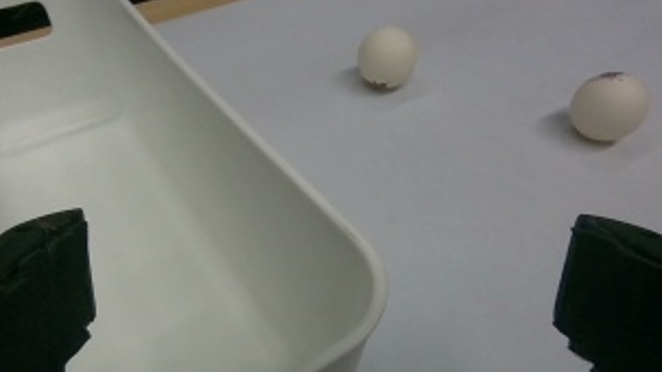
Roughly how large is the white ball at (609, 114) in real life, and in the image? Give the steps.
Actual size ~ 3.9 cm
Endpoints: (609, 73), (609, 141)
Size in pixels = 141 - 73 = 68 px
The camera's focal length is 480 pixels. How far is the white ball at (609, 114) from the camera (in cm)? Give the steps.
Distance = focal length * actual size / size in pixels = 480 * 3.9 / 68 = 27.5 cm
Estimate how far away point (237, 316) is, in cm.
21.0
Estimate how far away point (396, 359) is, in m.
0.197
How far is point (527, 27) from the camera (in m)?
0.399
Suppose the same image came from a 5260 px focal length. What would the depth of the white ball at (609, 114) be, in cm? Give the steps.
Distance = focal length * actual size / size in pixels = 5260 * 3.9 / 68 = 301.7 cm
